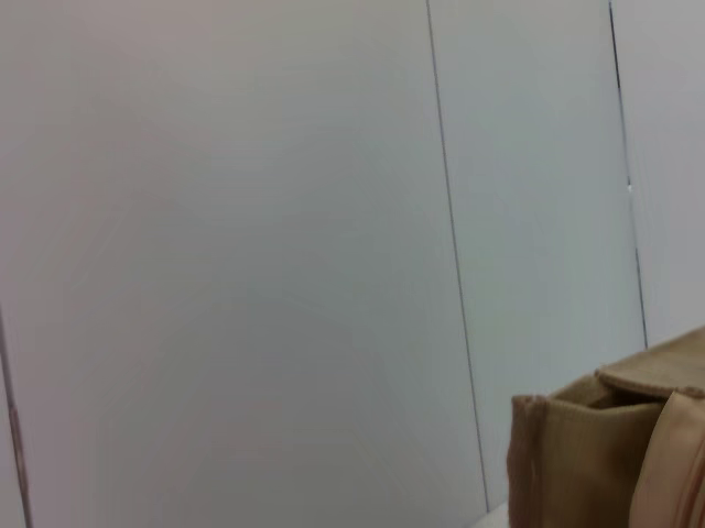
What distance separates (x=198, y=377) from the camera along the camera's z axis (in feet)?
1.43

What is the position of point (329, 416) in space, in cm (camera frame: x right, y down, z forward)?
(-1.2, 11.6, 52.0)

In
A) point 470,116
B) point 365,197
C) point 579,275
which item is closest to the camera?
point 365,197

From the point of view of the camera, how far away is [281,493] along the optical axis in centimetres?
48.2

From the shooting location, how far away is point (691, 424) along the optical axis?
20.5 cm

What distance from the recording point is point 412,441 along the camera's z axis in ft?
1.94

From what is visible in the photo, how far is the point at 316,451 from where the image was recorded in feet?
1.67

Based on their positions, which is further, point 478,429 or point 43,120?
point 478,429

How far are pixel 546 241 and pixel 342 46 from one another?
1.212 ft

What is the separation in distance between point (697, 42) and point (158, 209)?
0.78 metres

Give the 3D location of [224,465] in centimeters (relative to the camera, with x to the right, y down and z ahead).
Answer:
(-8.0, 13.2, 44.7)

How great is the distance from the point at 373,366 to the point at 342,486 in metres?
0.10

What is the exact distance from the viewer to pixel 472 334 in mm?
658

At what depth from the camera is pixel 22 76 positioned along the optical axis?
1.183 ft

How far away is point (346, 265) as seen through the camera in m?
0.54

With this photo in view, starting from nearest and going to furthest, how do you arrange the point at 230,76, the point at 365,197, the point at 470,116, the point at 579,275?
the point at 230,76 → the point at 365,197 → the point at 470,116 → the point at 579,275

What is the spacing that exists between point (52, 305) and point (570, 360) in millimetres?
616

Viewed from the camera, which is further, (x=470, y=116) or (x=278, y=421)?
(x=470, y=116)

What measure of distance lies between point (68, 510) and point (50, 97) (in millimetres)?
228

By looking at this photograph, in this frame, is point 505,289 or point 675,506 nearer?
point 675,506

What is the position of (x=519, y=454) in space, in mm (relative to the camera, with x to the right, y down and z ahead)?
(59, 64, 229)

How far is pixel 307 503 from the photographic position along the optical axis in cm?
50.0

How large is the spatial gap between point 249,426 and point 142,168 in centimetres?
18.7
